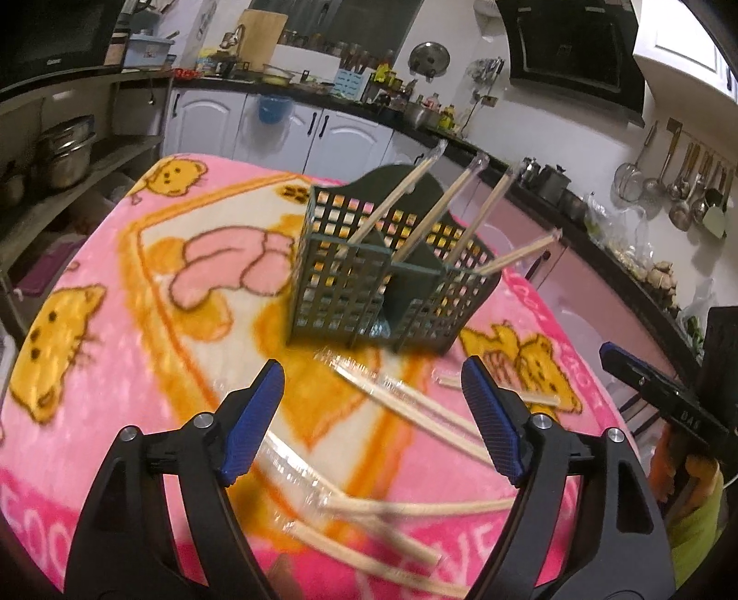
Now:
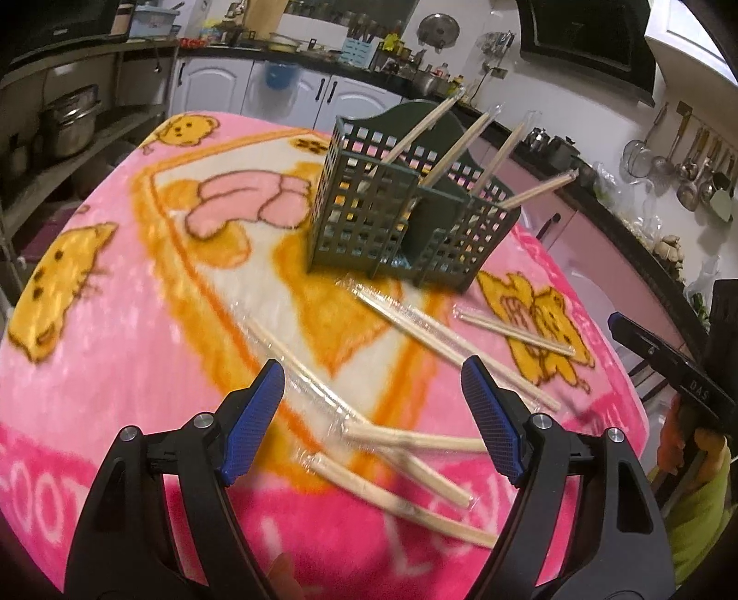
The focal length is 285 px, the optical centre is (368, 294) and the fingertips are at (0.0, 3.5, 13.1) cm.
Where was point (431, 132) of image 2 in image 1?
[410, 195]
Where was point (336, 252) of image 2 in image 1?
[313, 326]
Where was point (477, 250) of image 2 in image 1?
[457, 314]
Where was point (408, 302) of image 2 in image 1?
[385, 372]
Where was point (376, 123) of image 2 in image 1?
[352, 191]
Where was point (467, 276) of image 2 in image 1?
[448, 338]
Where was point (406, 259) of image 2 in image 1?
[387, 322]
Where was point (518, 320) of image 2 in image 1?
[500, 376]
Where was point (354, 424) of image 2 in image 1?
[328, 496]
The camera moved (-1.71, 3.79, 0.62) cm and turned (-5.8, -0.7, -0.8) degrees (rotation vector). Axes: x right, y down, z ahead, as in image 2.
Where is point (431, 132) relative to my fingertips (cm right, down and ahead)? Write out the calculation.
Match in image 1: (410, 195)
Lens distortion: too large to triangulate
Estimated depth ≈ 23.9 cm
Right of the camera ≈ 6.0 cm
Down from the camera ≈ -15.6 cm
Offset = (right, down, depth) − fingertips = (6.0, -15.6, 23.9) − (0.0, 3.5, 13.1) = (6.0, -19.1, 10.8) cm
Would the fingertips close on that exact spot? no
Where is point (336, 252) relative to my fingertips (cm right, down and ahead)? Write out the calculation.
Match in image 1: (313, 326)
Lens distortion: small
With the camera's turn undone = (313, 326) rotated by (5.8, 0.7, 0.8) degrees = (317, 296)
Disparity in y = 296 − 252 = 44 px
Pixels from centre = 296 − 294 = 2 px
Depth = (focal length × move down − pixels from centre × move ahead) ÷ disparity = (285 × 3.79 − 2 × 0.62) ÷ 44 = (1080.15 − 1.24) ÷ 44 = 1078.91 ÷ 44 = 24.5 cm
Right of the camera = (x − centre x) × depth ÷ focal length = (336 − 368) × 24.5 ÷ 285 = -2.8 cm
Down from the camera = (y − centre y) × depth ÷ focal length = (252 − 294) × 24.5 ÷ 285 = -3.6 cm
Offset = (right, down, depth) − fingertips = (-2.8, -3.6, 24.5) − (0.0, 3.5, 13.1) = (-2.8, -7.1, 11.4) cm
Would the fingertips close on that exact spot? no
